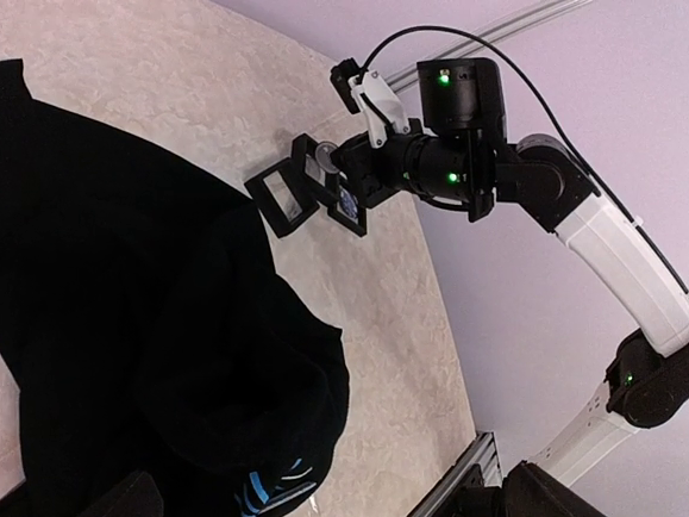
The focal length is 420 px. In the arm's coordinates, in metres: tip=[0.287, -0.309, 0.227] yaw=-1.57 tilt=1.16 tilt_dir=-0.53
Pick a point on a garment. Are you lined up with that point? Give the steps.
Garment: pixel (163, 356)
Spot straight below the gripper: (74, 463)
Gap right in the image ≈ 0.029 m
Gap up in the image ≈ 0.072 m
Image right, in the arm's axes = (cos(yaw), sin(yaw)) = (cos(-1.57), sin(-1.57)) = (0.001, -1.000)
Image up, in the arm's axes = (-sin(yaw), cos(yaw)) = (1.000, 0.001)
Move = gap right · image right + gap up · image up = 0.029 · (0.001, -1.000) + 0.072 · (1.000, 0.001) = (0.072, -0.029) m
Target = tip + move = (0.287, -0.309) + (0.072, -0.029) = (0.359, -0.338) m
Distance to move = √(0.072² + (-0.029)²) = 0.078 m
Lined up (within 0.02 m)? 0.078 ≥ 0.02, so no
